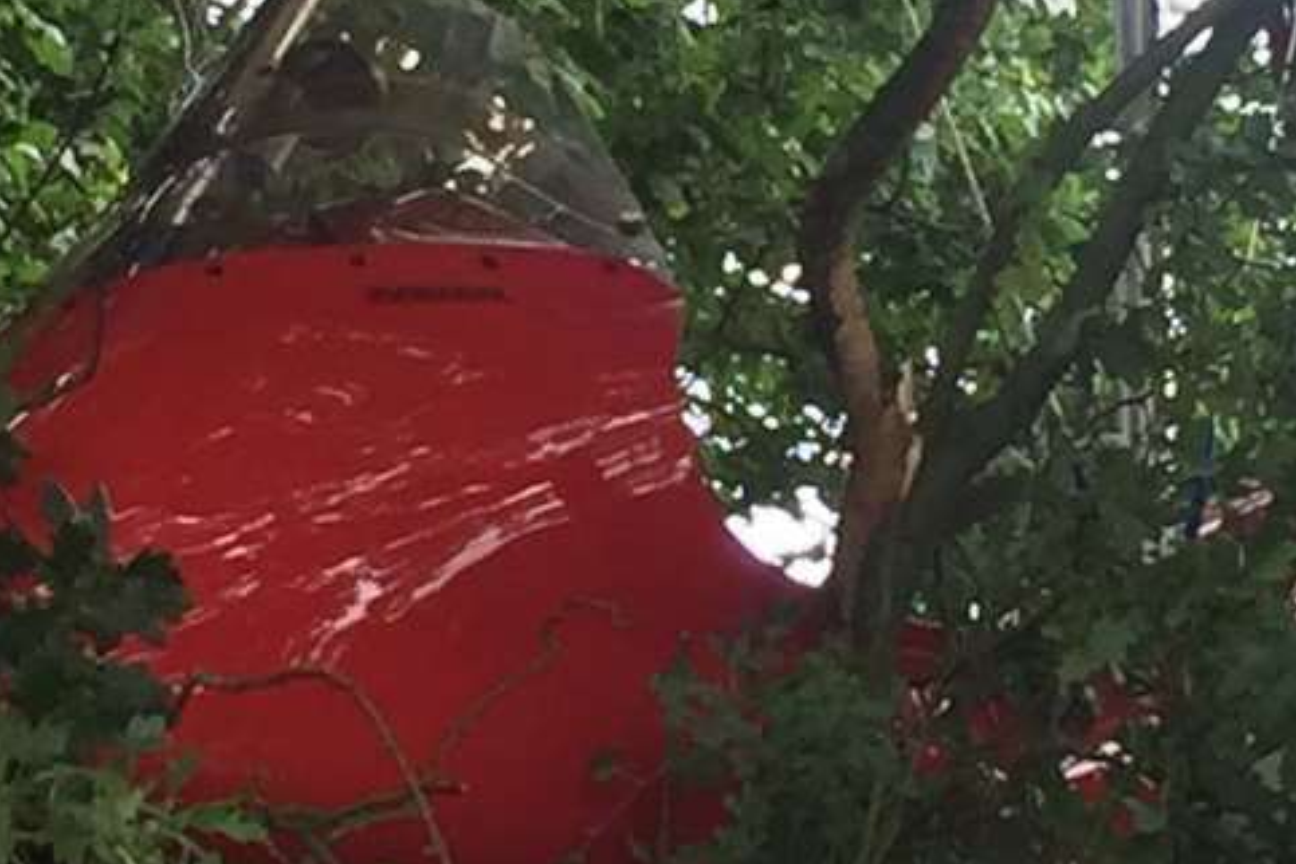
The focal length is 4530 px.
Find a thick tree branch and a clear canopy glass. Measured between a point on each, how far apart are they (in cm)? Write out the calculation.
Thick tree branch: at (919, 68), depth ≈ 444.0 cm
Clear canopy glass: at (382, 140), depth ≈ 473.9 cm
Difference across the image ≈ 54.7 cm
Depth difference = 473.9 - 444.0 = 29.9 cm
Straight-line distance = sqrt(difference across the image^2 + depth difference^2) = sqrt(54.7^2 + 29.9^2) = 62.3 cm
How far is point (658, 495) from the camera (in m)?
4.595
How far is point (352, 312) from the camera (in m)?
4.595
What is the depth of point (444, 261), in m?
4.640
